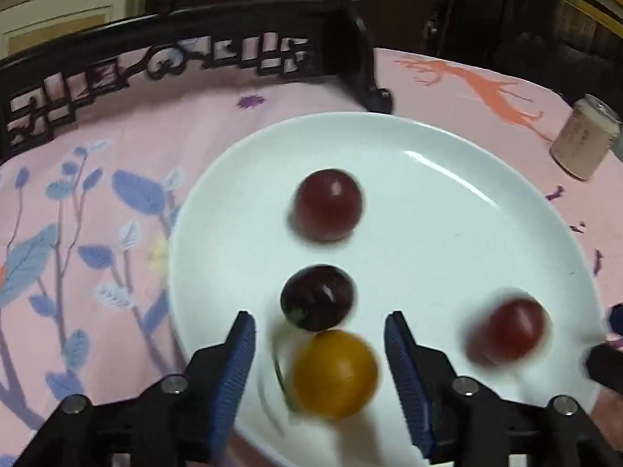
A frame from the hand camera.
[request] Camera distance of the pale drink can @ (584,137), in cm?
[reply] It's roughly 29.3 cm from the lens.
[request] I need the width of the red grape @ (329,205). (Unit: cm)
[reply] Around 3.8 cm, I'd say.
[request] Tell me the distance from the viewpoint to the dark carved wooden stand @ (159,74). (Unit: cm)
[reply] The dark carved wooden stand @ (159,74) sits about 25.3 cm away.
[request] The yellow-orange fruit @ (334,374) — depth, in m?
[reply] It's 0.121 m away.
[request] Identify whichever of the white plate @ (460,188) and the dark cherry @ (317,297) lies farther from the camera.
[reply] The white plate, by depth.
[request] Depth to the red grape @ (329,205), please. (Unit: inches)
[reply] 7.2 in or so.
